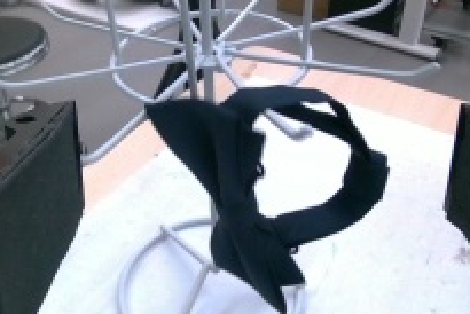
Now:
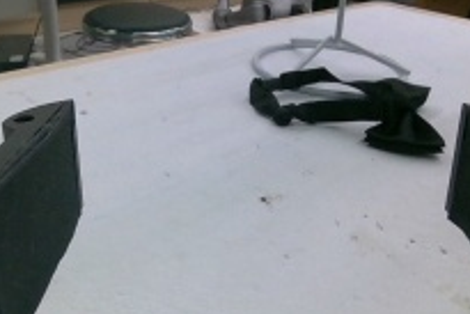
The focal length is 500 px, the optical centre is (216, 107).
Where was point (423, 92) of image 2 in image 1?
out of view
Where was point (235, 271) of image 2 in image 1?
out of view
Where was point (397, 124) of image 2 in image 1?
out of view
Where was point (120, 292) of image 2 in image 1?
out of view
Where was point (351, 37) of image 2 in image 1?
hidden
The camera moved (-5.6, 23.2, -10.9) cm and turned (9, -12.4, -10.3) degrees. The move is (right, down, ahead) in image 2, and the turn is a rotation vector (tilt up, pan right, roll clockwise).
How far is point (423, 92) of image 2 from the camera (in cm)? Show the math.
In image 1: out of view, so can't triangulate
Depth ≈ 37.0 cm
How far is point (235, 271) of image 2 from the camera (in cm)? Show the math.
In image 1: out of view, so can't triangulate
Depth ≈ 21.4 cm
